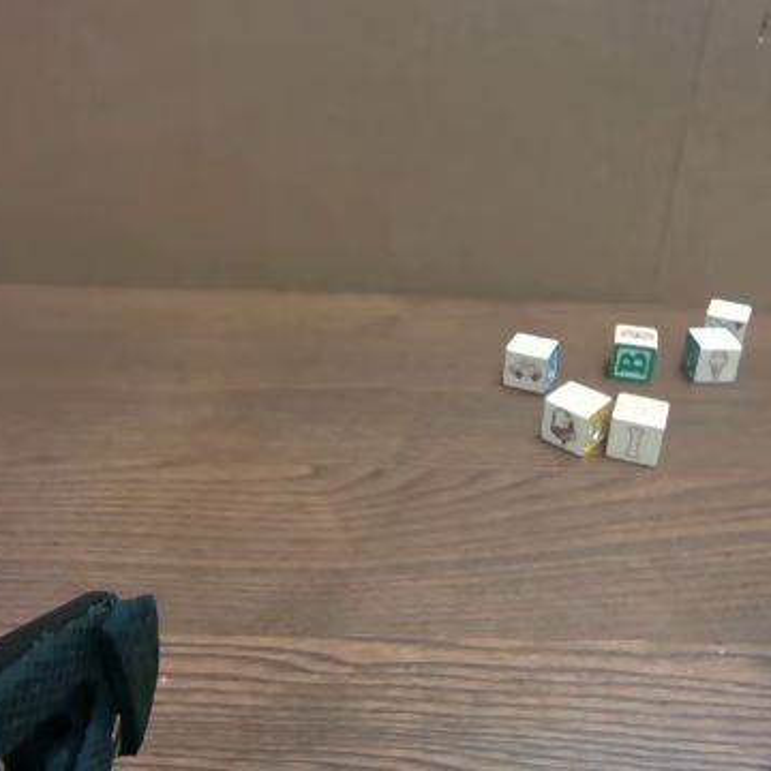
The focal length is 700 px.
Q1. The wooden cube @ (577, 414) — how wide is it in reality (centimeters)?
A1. 3.9 centimetres

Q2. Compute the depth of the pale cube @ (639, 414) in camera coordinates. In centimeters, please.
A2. 40.4 centimetres

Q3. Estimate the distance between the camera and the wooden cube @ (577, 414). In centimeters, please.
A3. 40.3 centimetres

